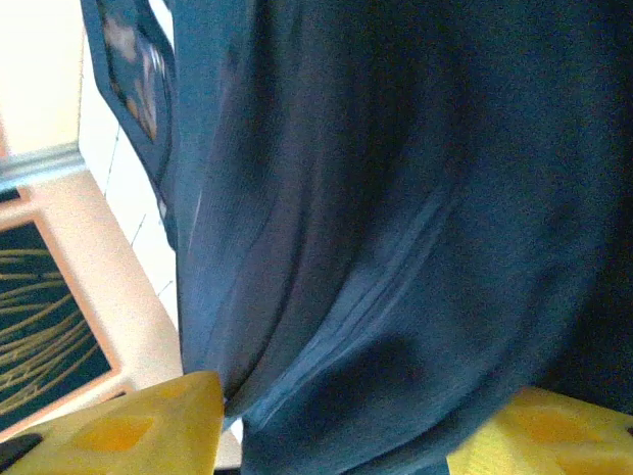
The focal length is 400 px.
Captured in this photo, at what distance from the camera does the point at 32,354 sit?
2.174 feet

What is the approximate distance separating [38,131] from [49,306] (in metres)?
0.30

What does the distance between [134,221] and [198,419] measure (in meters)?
0.62

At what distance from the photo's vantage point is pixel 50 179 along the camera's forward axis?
29.61 inches

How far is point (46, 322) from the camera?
2.251 ft

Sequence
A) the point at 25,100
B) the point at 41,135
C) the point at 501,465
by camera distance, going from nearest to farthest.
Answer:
1. the point at 501,465
2. the point at 25,100
3. the point at 41,135

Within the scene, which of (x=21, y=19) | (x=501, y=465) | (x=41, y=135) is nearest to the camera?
(x=501, y=465)

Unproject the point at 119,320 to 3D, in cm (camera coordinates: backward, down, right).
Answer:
(-74.0, 15.3, -36.3)

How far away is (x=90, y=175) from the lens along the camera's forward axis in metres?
0.79

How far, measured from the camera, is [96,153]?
648mm

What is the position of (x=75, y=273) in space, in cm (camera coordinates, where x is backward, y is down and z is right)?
(-72.9, 6.5, -43.9)

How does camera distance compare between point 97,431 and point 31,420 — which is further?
point 31,420

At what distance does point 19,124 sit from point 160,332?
0.42 m

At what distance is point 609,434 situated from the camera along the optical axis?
0.06 m

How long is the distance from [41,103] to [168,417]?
2.333ft

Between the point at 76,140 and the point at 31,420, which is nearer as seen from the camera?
the point at 31,420

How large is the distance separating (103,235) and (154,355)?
25.0cm

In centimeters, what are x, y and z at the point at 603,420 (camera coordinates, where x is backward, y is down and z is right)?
(-6.4, 2.9, 4.6)

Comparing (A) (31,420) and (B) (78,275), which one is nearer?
(A) (31,420)

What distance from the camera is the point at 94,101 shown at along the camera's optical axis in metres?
0.56

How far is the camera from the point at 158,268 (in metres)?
0.64

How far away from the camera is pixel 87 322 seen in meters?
0.71
